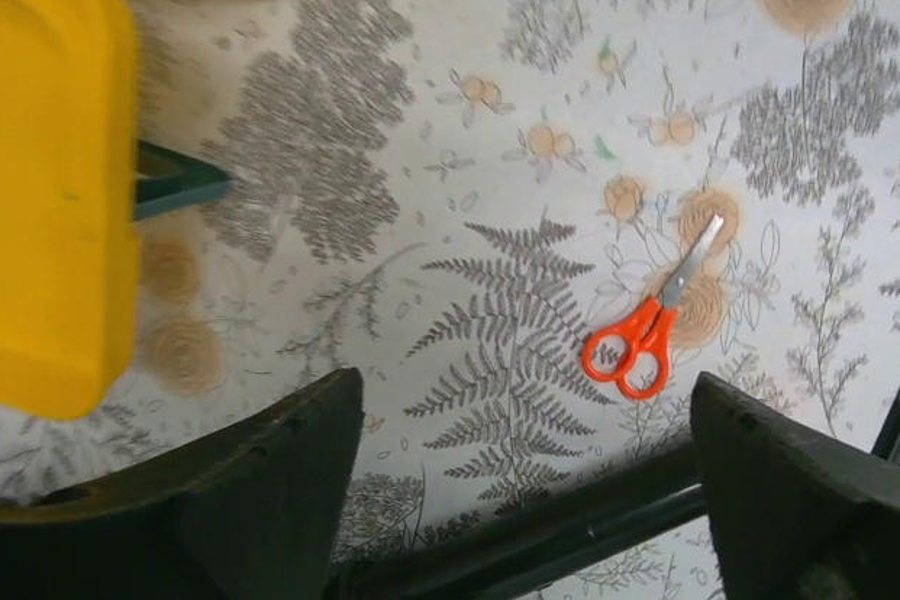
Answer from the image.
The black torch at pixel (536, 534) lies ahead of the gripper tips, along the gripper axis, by 21 mm.
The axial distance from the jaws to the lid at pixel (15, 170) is 82 mm.
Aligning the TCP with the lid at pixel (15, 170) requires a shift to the left.
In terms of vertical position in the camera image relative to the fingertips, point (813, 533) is further down.
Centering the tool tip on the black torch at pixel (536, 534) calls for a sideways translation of 5 mm to the right.
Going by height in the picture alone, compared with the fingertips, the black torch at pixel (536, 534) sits lower.
